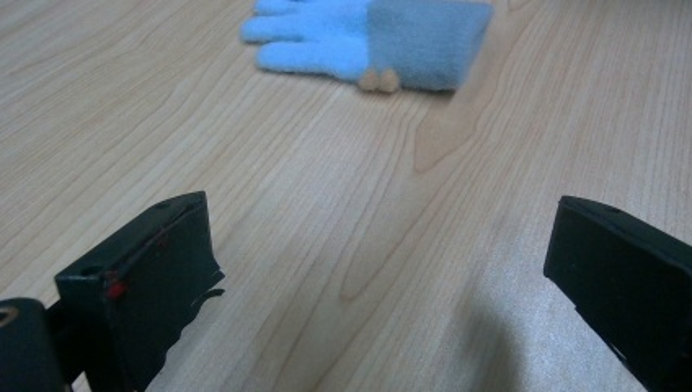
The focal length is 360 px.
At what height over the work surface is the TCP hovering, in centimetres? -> approx. 1.6cm
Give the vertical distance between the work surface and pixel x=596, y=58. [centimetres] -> approx. 0.0cm
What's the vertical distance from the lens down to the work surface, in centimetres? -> approx. 11.6cm
